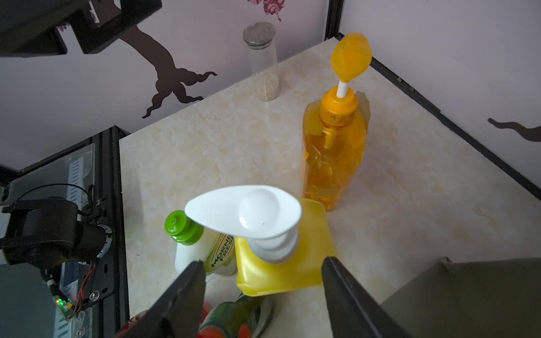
How far do you reckon the surface at (298, 305) is from the surface at (114, 89) (cm)? Digits only. 61.5
closer one? the surface at (114, 89) / the surface at (375, 279) surface at (375, 279)
Depth-wise, the surface at (298, 305) or the surface at (356, 212): which comes first? surface at (298, 305)
Which is farther away in this picture, the surface at (255, 121) or the surface at (456, 215)? surface at (255, 121)
Estimate the distance from the camera to the surface at (83, 133). (in cm) Digits only. 54.0
How long would a straight line from the surface at (83, 133) to the surface at (375, 279) be (cm)? Digits only. 77.2
